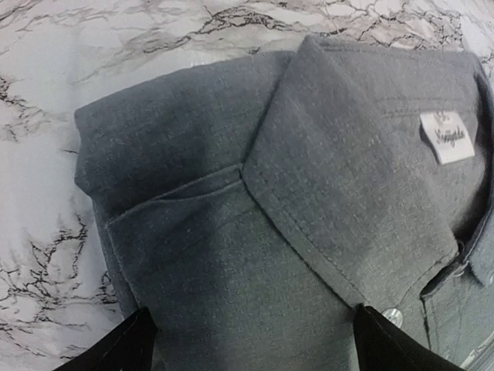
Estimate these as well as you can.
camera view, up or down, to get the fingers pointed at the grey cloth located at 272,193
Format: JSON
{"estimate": "up"}
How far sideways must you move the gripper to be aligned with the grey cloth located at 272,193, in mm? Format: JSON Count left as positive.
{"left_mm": -5}
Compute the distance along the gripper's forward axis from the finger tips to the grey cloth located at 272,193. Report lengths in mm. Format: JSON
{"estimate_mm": 13}
